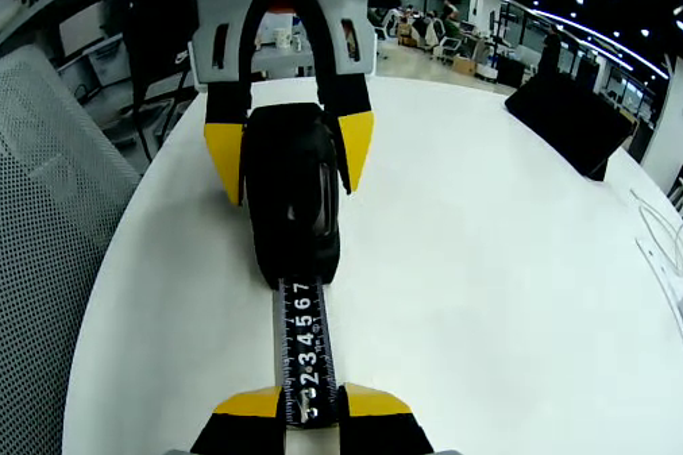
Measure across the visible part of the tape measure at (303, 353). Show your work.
Physical size ≈ 2.3 cm
Endpoints: (281, 355), (331, 351)
Size in pixels = sqrt((331 - 281)^2 + (355 - 351)^2) = 50 px
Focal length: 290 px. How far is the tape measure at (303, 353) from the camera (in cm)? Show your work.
Distance from the camera = focal length * physical size / size in pixels = 290 * 2.3 / 50 = 13.3 cm
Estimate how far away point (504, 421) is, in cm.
10.2
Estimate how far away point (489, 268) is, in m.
0.165
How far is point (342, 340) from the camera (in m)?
0.141
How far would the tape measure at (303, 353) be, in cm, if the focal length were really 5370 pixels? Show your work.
Distance from the camera = focal length * physical size / size in pixels = 5370 * 2.3 / 50 = 247.0 cm
